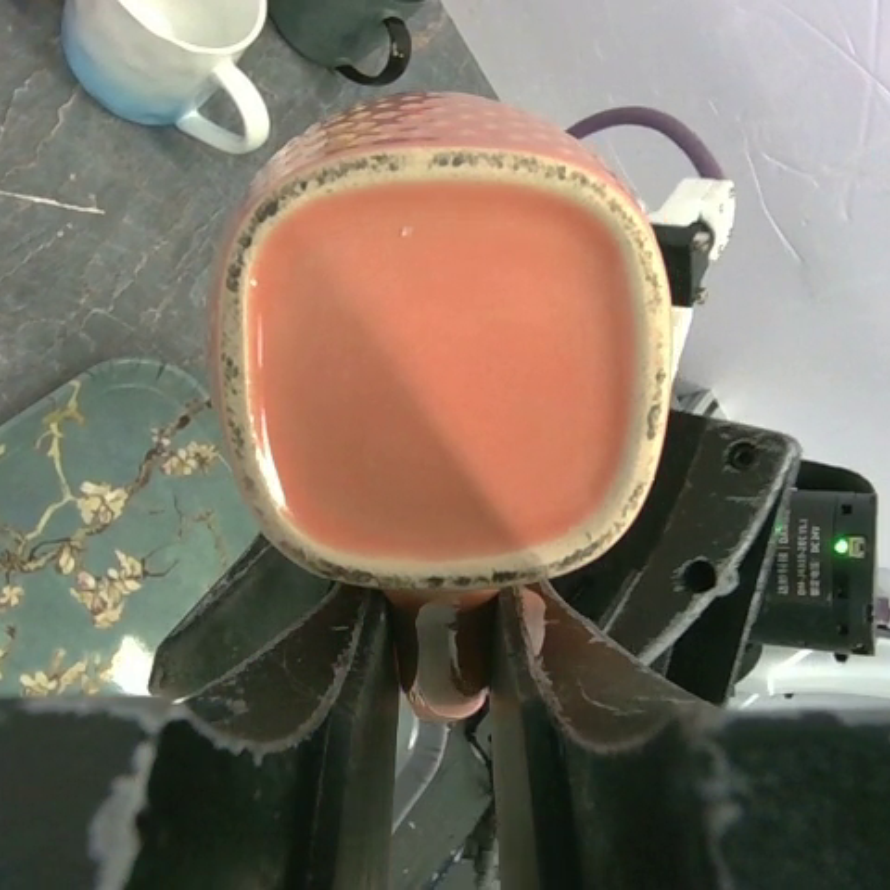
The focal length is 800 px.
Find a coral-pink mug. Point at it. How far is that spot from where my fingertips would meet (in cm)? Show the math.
Where the fingertips would meet: pixel (443, 547), depth ≈ 14.9 cm
Coral-pink mug: pixel (444, 297), depth ≈ 8.6 cm
Ahead = object depth − fingertip depth = 8.6 − 14.9 = -6.3 cm
Right of the fingertips ≈ 0.1 cm
Down from the fingertips ≈ -3.5 cm
Distance = √(ahead² + right² + down²) = √((-6.3)² + 0.1² + (-3.5)²) = 7.2 cm
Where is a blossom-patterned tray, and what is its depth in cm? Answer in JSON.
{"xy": [6, 584], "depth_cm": 38.0}
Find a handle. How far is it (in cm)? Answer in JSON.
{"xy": [225, 139], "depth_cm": 45.1}
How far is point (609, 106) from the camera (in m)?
0.634
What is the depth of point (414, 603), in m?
0.116
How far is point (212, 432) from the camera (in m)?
0.454
